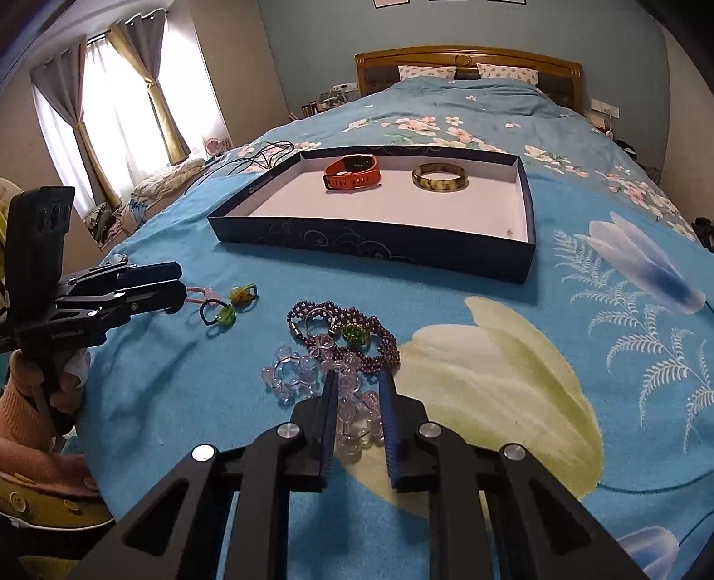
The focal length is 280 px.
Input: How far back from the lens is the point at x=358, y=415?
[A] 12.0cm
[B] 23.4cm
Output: A
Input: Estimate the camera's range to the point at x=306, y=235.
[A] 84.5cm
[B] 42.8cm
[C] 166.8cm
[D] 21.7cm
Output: D
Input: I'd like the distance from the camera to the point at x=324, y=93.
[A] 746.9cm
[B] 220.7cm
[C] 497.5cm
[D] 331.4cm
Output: B
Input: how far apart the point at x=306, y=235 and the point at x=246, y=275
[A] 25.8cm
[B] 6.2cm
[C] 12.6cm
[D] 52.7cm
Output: B
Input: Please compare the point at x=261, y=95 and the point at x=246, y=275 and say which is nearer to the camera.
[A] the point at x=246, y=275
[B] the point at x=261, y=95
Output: A
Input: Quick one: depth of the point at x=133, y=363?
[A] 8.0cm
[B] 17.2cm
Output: B
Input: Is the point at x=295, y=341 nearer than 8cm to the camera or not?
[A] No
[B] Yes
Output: A
